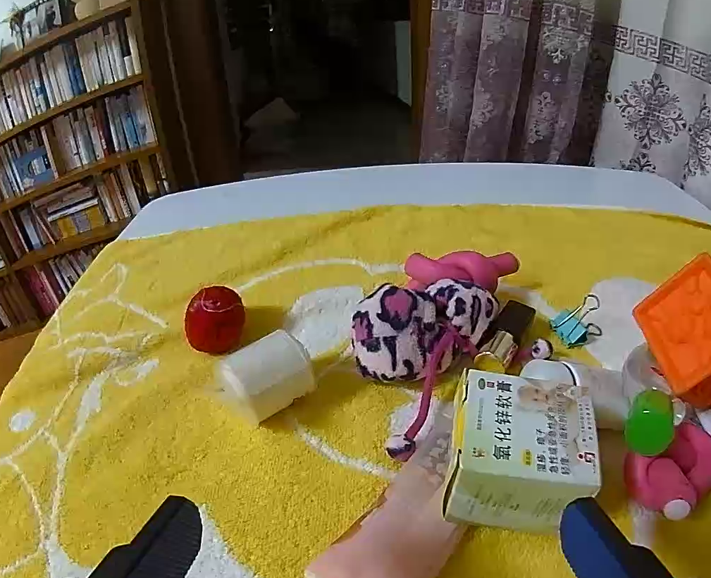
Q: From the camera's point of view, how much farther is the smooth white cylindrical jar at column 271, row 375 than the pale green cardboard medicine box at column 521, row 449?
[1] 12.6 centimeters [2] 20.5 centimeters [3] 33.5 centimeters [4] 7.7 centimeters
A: [4]
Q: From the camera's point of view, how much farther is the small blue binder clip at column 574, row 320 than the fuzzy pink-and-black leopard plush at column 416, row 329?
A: 3.4 centimeters
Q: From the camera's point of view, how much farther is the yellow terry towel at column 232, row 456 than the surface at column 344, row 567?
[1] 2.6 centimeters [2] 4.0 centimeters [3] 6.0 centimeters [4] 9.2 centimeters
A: [3]
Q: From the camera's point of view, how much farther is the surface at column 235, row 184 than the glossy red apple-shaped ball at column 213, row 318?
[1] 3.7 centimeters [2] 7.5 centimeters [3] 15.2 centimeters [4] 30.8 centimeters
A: [4]
